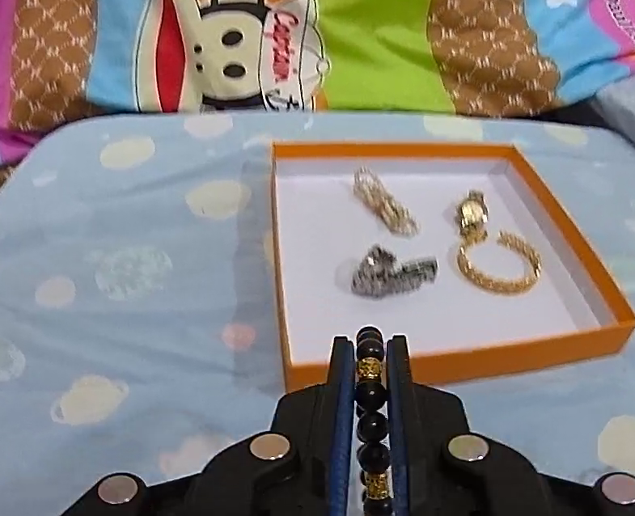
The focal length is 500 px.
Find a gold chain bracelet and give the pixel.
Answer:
(501,264)

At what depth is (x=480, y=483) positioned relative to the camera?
62 mm

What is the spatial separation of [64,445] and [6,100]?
442 mm

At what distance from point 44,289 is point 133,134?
0.646 ft

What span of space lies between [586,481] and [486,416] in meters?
0.07

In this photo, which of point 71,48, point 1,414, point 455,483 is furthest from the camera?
point 71,48

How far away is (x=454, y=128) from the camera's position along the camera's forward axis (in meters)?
0.47

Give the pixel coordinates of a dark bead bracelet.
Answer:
[371, 425]

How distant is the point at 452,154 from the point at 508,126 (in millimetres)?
140

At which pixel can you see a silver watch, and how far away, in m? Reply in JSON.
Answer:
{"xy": [390, 272], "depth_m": 0.305}

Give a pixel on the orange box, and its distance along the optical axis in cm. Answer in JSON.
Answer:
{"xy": [539, 344], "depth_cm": 24.4}

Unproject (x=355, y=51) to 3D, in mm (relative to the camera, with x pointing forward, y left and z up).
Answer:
(535, -41, 236)

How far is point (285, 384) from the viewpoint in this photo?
0.849ft

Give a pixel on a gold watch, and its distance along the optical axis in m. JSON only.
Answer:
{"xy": [472, 214], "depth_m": 0.355}

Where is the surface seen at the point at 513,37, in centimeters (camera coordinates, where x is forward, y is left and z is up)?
(53.9, -23.9, 27.2)

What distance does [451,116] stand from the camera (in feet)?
1.62

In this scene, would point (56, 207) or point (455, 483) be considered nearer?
point (455, 483)

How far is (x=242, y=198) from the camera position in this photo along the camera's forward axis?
371mm

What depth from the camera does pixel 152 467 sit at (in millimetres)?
218

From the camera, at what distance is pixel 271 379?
0.855 ft

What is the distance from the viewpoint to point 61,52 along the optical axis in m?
0.47
